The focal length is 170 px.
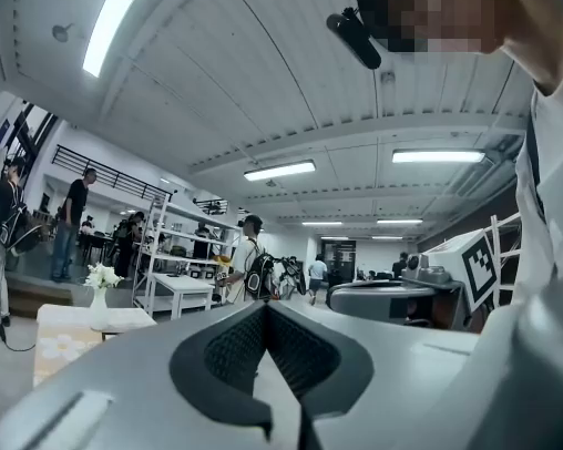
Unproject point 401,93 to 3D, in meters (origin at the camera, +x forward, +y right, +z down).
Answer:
(1.267, 1.275, -1.335)

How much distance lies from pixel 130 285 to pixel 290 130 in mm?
3835

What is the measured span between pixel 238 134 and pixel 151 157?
1.730 m

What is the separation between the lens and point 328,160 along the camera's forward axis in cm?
262.1

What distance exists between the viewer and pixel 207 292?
2.020 metres

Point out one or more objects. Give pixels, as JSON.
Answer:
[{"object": "clothed table", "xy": [65, 329]}]

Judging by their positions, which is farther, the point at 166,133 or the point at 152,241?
the point at 152,241

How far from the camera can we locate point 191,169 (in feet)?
10.029

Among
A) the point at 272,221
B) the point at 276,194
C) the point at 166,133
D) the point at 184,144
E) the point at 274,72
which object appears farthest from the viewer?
the point at 272,221

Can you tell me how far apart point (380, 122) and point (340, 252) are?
407.6 cm

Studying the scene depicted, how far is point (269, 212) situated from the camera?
15.840 ft

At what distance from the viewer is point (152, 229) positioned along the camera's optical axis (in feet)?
7.477

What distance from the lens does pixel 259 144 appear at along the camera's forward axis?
234.0 cm

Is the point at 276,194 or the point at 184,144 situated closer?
the point at 184,144

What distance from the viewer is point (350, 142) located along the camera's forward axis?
213.7cm

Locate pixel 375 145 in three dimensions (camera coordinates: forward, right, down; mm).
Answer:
(2116, 1355, -1118)

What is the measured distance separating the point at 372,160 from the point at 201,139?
9.059 feet

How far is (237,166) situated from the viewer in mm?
3021
